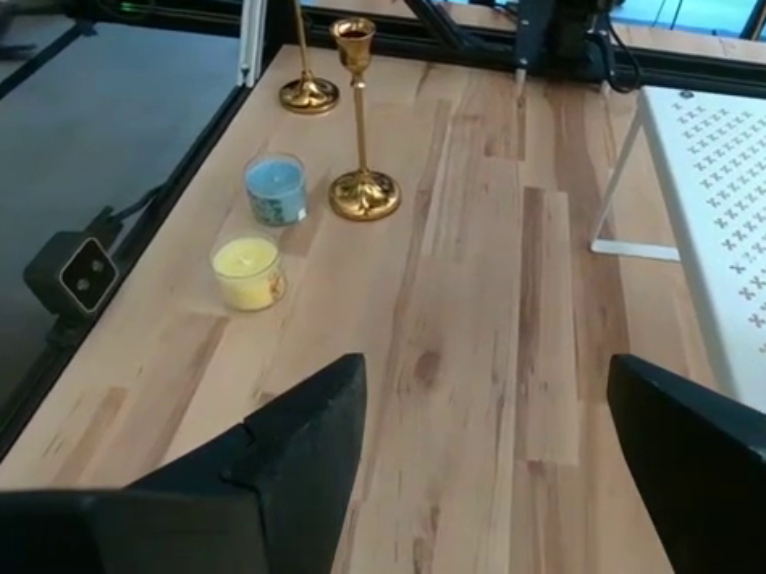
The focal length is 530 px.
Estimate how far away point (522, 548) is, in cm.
31.2
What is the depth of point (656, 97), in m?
0.355
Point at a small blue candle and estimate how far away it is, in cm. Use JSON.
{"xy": [273, 177], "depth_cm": 45.5}
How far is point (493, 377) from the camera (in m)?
0.385
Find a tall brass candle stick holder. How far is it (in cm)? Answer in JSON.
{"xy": [364, 188], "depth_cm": 48.2}
